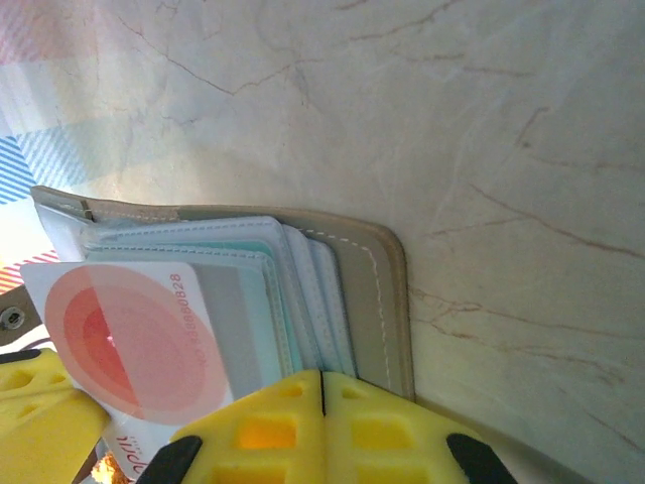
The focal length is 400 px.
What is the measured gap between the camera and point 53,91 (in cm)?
21.9

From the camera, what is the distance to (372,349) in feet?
0.255

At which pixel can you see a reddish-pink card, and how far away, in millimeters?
(131, 333), 101 millimeters

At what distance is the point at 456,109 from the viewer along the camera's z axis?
4.9 cm

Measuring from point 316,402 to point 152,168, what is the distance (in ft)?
0.355

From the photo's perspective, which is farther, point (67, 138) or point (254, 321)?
point (67, 138)

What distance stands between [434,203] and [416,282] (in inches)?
0.61

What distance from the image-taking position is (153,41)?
0.104 meters

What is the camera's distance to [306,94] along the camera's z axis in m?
0.068

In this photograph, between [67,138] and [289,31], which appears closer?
[289,31]

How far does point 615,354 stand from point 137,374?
107 millimetres

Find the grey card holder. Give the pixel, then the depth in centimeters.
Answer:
(378, 282), 6.9 centimeters

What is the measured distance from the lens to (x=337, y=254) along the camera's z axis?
0.073 metres

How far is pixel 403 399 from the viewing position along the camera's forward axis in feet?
0.246

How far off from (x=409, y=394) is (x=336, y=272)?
2.9 centimetres

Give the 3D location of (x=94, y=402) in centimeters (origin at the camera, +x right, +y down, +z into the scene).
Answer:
(-6.8, 4.9, 12.0)

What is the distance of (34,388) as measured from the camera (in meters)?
0.123

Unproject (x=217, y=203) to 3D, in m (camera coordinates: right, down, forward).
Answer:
(-0.029, -0.011, 0.113)

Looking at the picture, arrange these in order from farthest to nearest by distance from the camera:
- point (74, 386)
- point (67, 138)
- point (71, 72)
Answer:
point (67, 138), point (71, 72), point (74, 386)
